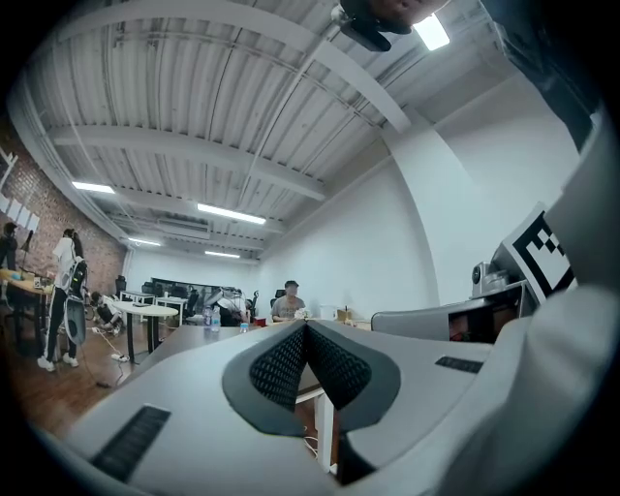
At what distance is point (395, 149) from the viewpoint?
1.408 m

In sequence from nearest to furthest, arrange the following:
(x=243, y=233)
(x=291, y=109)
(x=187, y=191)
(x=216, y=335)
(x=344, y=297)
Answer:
(x=216, y=335)
(x=291, y=109)
(x=344, y=297)
(x=187, y=191)
(x=243, y=233)

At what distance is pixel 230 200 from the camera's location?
2.993 m

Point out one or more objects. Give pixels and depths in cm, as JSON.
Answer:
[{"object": "bottle", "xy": [209, 318], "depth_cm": 113.2}]

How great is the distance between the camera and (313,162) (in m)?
2.265

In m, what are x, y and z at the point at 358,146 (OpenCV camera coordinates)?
(0.801, -1.536, 1.961)

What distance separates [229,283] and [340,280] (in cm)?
462.5

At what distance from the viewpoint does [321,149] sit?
6.597 ft

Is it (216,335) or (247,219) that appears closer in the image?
(216,335)

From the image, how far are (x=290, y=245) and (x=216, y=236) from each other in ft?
9.456

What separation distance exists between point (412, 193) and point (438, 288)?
0.932 meters

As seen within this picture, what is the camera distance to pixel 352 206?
226.5 cm

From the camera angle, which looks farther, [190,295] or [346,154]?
[190,295]

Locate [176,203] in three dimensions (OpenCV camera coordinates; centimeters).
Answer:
(-301.6, -93.8, 262.0)

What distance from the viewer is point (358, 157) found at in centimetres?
209.3

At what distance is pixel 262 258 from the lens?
551.1 centimetres

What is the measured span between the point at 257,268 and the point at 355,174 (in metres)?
5.057

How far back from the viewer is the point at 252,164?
1.653 m
